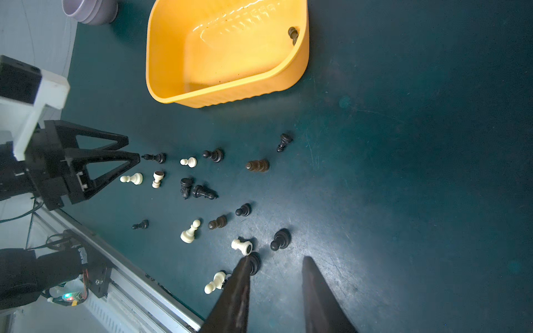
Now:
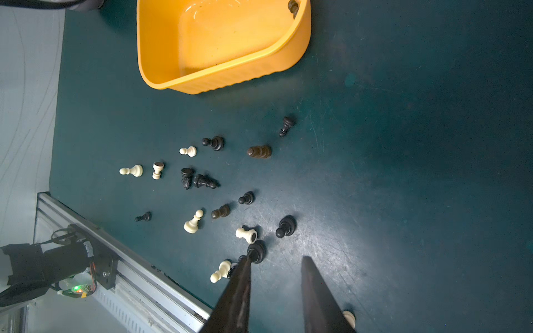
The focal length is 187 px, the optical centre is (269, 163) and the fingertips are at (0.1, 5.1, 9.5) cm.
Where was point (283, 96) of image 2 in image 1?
[282, 113]
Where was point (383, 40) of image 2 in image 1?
[375, 68]
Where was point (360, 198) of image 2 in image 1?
[352, 214]
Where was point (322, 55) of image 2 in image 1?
[318, 78]
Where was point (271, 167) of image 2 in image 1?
[268, 180]
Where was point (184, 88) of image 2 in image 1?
[188, 102]
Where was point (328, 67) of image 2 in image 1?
[324, 89]
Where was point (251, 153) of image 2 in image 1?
[249, 167]
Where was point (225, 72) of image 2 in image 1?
[228, 90]
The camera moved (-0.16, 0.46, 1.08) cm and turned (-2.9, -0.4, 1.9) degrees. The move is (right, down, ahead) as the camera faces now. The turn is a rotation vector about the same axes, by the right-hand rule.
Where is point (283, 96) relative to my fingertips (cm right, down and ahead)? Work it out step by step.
Same point in image 1: (282, 113)
Lens distortion: small
With the camera's turn undone = (282, 113) rotated by (2.9, 0.4, -1.9) degrees = (282, 102)
Parallax in y = 102 - 96 = 6 px, too small to triangulate
Depth ~ 25.2 cm
Right of the camera ~ 1.9 cm
Down from the camera ~ -8.4 cm
Offset = (right, down, depth) - fingertips = (1.9, -8.4, 25.2) - (0.1, 5.1, 9.5) = (1.8, -13.5, 15.7) cm
Is that point where the fingertips would close? no
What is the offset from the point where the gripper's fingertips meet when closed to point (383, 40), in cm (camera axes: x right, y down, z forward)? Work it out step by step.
Same point in image 1: (375, 68)
Lens distortion: small, but non-square pixels can throw off triangulation
Depth ~ 20.6 cm
Right of the camera ~ 12.5 cm
Down from the camera ~ -12.6 cm
Offset = (right, down, depth) - fingertips = (12.5, -12.6, 20.6) - (0.1, 5.1, 9.5) = (12.4, -17.7, 11.1) cm
Is that point where the fingertips would close? no
